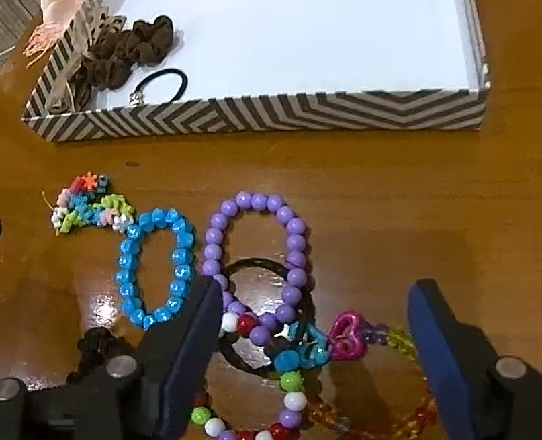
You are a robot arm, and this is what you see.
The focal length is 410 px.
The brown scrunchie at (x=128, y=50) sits 28.8cm from the camera.
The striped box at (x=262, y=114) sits 22.4cm from the camera.
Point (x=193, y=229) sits 23.4cm from the camera.
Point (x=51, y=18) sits 37.9cm from the camera.
